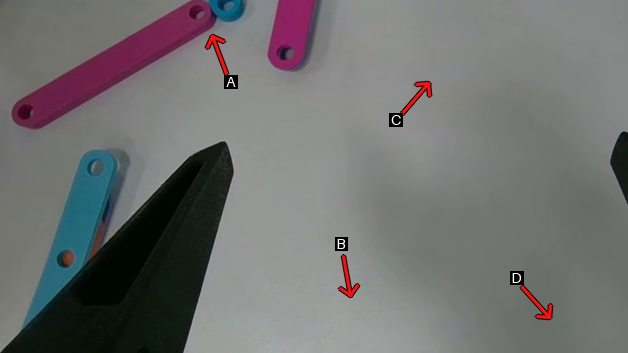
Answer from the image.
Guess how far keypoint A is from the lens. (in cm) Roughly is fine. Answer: 30 centimetres.
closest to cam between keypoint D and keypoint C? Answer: Keypoint D.
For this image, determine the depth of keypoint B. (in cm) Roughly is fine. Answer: 26 centimetres.
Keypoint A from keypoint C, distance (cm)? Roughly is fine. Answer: 13 centimetres.
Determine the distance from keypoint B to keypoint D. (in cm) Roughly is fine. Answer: 10 centimetres.
